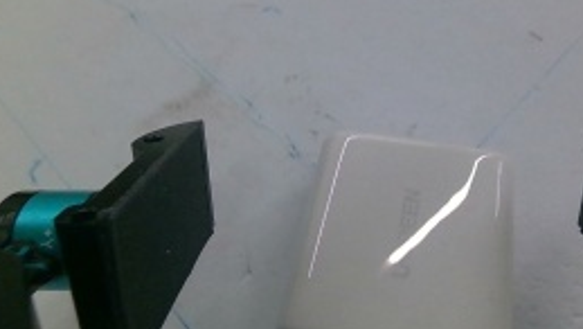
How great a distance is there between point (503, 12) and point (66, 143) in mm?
155

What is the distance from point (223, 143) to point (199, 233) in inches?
2.22

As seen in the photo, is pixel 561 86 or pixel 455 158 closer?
pixel 455 158

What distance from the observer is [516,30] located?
6.41 inches

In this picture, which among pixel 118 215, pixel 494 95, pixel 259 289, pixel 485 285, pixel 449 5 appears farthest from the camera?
pixel 449 5

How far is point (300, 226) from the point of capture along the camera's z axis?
0.137m

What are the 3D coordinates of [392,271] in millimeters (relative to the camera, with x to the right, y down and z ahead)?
(22, 23, 103)

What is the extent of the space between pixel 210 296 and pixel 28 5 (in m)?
0.143

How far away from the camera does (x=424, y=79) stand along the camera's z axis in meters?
0.157

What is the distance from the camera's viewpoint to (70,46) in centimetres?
18.6

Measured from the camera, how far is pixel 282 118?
0.515 ft

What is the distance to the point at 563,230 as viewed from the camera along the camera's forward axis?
0.125m

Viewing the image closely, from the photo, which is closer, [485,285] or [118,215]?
[118,215]

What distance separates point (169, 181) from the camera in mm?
90

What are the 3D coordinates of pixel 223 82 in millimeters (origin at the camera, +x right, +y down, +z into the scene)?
(-22, -28, 168)

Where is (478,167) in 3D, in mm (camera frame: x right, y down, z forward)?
(45, 1, 113)

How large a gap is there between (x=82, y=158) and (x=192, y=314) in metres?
0.063

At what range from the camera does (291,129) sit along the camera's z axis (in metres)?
0.154

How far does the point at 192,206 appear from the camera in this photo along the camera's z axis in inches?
3.91

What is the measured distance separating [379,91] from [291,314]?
82 mm

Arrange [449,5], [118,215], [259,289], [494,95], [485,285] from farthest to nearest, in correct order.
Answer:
[449,5] → [494,95] → [259,289] → [485,285] → [118,215]

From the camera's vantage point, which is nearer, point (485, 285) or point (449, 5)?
point (485, 285)

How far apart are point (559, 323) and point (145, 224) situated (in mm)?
99
